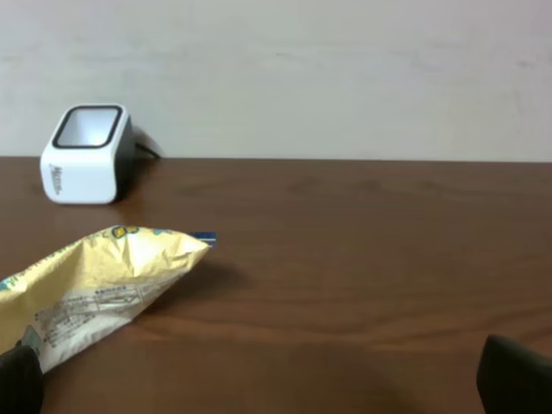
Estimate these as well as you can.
Operator: Report the distance the snack packet at pixel 56,307 lies ahead of the fingertips along the gripper's heading. Use centimeters. Format: JSON
Robot: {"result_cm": 15.9}
Operator: In the photo, does the snack packet at pixel 56,307 appear to the left of the hand? Format: JSON
Robot: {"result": true}
